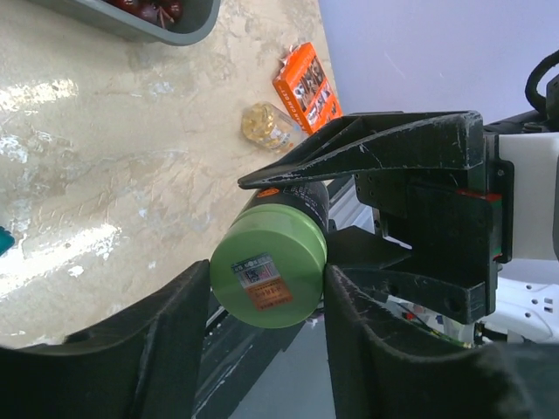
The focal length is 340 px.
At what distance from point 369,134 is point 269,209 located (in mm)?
80

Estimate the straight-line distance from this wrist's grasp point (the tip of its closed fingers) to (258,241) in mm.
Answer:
16

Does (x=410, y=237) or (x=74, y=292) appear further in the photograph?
(x=74, y=292)

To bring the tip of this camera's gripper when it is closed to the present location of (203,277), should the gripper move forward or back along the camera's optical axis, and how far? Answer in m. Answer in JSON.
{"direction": "back", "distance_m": 0.025}

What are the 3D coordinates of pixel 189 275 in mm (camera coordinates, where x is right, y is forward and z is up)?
(-33, 118, -22)

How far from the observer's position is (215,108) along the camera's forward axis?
40.1cm

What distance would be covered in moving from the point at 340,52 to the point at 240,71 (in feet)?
0.97

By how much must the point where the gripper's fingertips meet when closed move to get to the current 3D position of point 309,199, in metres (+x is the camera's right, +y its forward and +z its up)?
(0.021, 0.031, 0.031)

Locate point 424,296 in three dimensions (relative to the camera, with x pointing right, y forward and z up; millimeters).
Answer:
(71, 173, -43)

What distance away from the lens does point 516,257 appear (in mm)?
155

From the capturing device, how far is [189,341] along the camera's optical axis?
0.336ft

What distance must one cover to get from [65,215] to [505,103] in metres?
0.63

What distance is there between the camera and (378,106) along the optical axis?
65.6cm

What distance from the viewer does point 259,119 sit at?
420 mm

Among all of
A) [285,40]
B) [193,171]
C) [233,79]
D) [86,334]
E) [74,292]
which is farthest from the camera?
[285,40]

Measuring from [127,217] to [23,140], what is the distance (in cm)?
10.1

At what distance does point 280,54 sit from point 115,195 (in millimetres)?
323

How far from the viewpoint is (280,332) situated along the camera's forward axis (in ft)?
1.63

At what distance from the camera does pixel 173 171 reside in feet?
1.17

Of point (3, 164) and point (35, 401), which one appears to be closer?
point (35, 401)

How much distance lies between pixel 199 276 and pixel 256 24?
433 millimetres

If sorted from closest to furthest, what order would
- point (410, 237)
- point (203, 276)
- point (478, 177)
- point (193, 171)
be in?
point (203, 276), point (478, 177), point (410, 237), point (193, 171)

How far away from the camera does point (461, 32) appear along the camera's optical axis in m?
0.54

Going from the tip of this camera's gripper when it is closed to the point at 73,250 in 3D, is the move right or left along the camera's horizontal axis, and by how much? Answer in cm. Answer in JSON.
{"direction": "left", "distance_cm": 16.8}

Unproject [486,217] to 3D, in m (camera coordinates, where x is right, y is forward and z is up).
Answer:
(0.088, 0.148, -0.002)

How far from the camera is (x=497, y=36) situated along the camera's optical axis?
514 mm

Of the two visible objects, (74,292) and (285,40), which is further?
(285,40)
